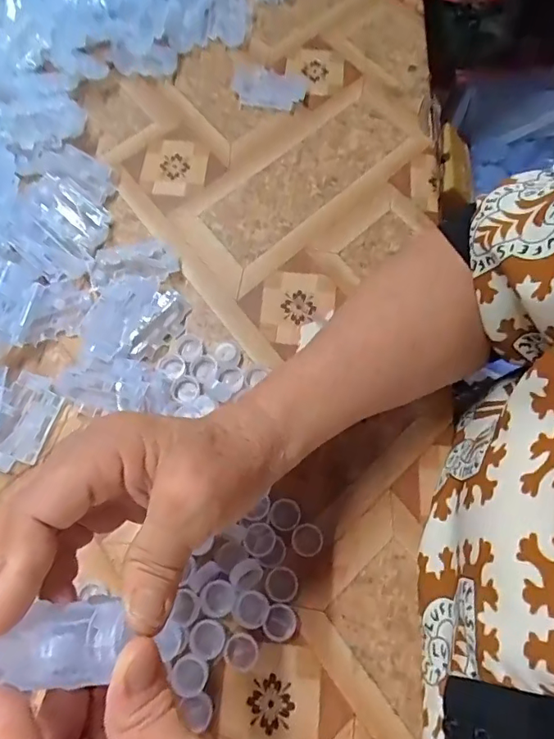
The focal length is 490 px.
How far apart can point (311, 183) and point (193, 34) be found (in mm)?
220

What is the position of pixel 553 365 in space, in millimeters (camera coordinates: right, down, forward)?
(119, -2, 211)

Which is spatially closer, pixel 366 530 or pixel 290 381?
pixel 290 381

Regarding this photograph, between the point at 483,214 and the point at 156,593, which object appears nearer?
the point at 156,593

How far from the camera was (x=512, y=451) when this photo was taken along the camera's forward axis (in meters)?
0.225

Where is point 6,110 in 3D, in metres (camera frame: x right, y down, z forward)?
(-0.238, -0.228, 0.431)

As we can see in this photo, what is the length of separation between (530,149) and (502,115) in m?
0.105

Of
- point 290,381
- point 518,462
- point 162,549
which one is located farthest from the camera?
point 290,381

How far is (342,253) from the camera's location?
40.2cm

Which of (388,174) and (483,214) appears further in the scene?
(388,174)

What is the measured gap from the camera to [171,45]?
0.486m

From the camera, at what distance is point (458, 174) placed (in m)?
0.480

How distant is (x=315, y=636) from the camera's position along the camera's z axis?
30.0 centimetres

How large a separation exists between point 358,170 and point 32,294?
0.292 meters

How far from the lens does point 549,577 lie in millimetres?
190

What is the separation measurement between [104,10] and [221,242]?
28.3cm

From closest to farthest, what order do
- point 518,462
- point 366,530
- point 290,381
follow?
point 518,462, point 290,381, point 366,530

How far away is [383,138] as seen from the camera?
0.452 m

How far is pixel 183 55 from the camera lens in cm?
49.8

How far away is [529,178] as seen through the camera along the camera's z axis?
303mm

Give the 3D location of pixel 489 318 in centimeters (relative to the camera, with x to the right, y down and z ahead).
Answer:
(13.1, -3.1, 30.1)

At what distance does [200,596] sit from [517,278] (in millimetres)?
260

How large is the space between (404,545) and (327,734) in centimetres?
11.6
